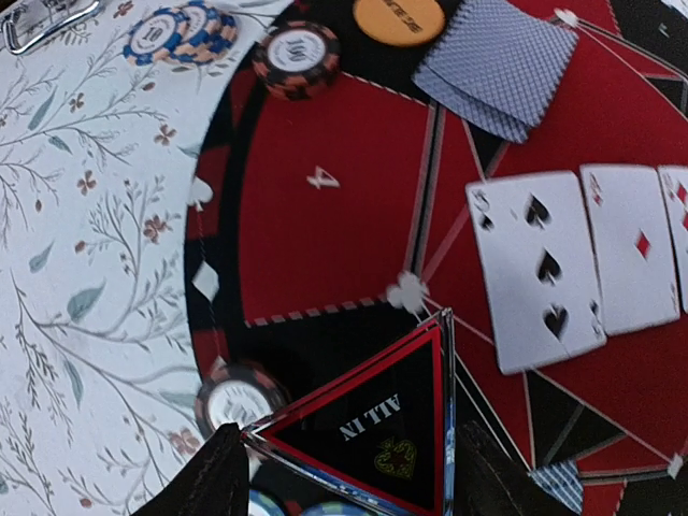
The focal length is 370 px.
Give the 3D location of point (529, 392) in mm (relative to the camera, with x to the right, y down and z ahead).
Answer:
(83, 62, 144)

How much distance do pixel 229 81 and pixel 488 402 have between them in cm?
19.9

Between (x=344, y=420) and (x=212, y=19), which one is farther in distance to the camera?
(x=212, y=19)

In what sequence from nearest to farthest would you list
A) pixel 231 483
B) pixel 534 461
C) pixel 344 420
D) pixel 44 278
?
pixel 231 483 → pixel 344 420 → pixel 534 461 → pixel 44 278

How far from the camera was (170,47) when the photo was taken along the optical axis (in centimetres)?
15.1

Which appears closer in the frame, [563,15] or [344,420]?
[344,420]

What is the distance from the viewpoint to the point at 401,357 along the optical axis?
0.094 metres

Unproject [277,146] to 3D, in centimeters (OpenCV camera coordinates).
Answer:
(-3.1, -5.0, 16.2)

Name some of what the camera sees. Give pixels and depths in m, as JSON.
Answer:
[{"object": "diamond card", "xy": [634, 259], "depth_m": 0.148}, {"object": "dark-rimmed chip", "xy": [239, 399], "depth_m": 0.130}, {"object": "orange disc", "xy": [400, 16], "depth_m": 0.168}]

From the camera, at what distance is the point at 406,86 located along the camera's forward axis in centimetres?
16.5

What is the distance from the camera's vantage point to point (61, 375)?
0.151 metres

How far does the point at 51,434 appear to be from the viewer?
14.6cm

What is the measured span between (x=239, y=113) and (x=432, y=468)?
168 mm

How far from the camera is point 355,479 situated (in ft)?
0.282

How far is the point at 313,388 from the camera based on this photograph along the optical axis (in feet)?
0.482

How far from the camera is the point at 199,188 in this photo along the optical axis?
16.1cm

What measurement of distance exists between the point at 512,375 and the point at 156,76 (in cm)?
24.1

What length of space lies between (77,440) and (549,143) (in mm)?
295
